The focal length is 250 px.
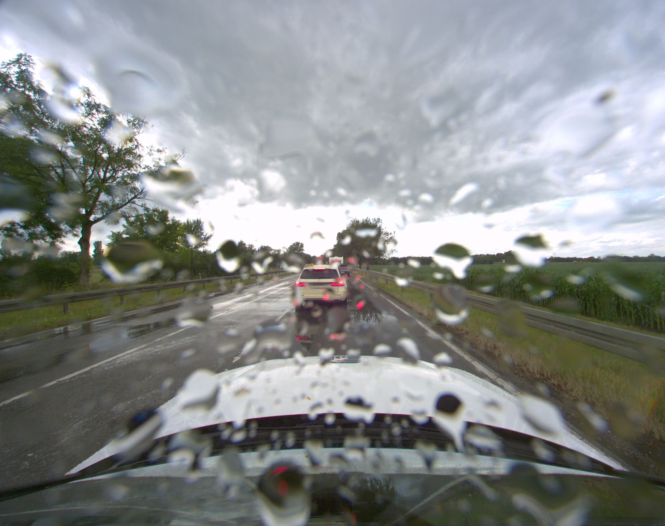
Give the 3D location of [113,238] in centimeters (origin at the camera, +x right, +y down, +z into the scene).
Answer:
(-3193, -323, 3550)

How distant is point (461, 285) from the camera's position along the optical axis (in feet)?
74.2

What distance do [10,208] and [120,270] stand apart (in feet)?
70.0

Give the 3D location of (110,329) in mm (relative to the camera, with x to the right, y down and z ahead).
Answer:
(-8206, 2432, 9031)

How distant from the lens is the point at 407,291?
492 inches

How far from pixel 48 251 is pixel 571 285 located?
1532 inches

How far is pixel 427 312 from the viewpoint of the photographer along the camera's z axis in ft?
23.4

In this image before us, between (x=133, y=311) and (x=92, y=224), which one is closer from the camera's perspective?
(x=133, y=311)

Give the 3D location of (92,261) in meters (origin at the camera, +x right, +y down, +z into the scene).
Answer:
(-13.67, 0.01, 13.91)

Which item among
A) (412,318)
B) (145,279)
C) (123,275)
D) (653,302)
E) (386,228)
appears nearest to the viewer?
(412,318)

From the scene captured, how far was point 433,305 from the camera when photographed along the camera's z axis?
7.91 metres

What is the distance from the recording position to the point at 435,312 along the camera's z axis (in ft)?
22.7

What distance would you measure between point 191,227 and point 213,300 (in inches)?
1781

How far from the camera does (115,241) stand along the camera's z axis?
35.3m

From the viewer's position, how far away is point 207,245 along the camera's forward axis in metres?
51.2

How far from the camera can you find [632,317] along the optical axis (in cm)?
920

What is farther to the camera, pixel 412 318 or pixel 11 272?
pixel 11 272

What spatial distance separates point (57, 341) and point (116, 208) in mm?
9793

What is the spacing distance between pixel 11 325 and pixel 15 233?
15.2 meters

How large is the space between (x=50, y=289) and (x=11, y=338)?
2240 centimetres

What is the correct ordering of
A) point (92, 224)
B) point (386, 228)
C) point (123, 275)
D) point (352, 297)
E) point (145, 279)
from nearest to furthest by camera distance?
point (352, 297) → point (92, 224) → point (145, 279) → point (123, 275) → point (386, 228)

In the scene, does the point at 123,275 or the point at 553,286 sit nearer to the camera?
the point at 553,286

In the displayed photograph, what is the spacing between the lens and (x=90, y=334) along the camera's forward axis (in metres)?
8.28
